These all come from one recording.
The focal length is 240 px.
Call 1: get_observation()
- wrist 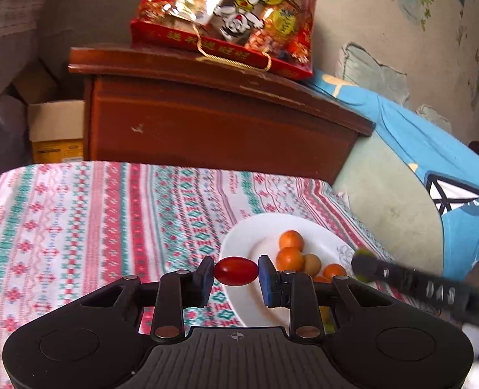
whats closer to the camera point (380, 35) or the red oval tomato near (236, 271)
the red oval tomato near (236, 271)
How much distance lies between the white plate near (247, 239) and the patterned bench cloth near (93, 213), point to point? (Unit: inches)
approximately 7.0 inches
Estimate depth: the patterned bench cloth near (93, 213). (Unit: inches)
approximately 9.1 inches
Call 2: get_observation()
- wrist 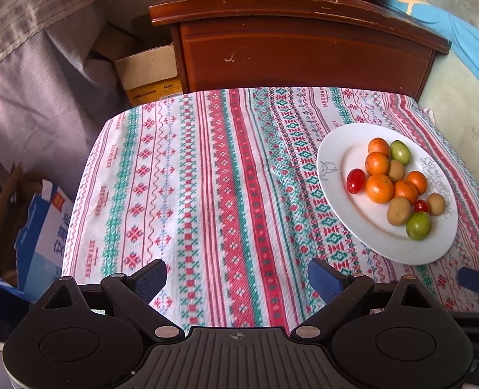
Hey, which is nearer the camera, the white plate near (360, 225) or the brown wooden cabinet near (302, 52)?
the white plate
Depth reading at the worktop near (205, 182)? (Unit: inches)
approximately 10.2 inches
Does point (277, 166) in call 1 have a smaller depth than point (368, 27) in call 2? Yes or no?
no
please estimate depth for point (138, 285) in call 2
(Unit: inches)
approximately 4.0 inches
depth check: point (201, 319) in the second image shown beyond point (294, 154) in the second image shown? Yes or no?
no
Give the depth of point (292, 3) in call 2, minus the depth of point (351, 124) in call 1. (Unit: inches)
-5.8 inches
